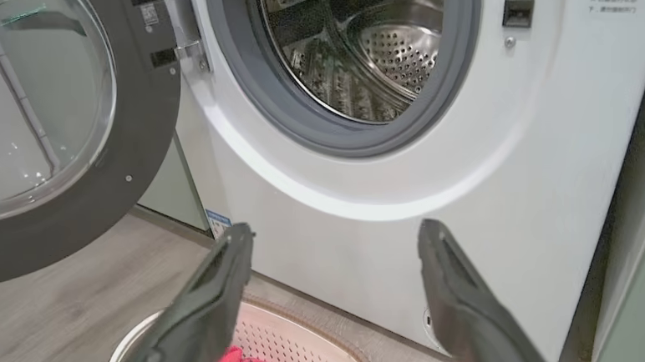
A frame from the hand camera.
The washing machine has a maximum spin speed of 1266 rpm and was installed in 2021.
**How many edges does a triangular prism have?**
Nine

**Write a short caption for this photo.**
Gripper facing an open front-loading washing machine

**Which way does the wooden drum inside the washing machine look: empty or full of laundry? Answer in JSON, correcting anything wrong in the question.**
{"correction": "the drum is shiny metal, not wooden", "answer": "it looks empty"}

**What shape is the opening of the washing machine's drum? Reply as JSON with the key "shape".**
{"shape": "round"}

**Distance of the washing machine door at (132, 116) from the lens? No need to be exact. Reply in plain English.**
Depth: 498 mm.

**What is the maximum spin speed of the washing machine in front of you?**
1266 rpm

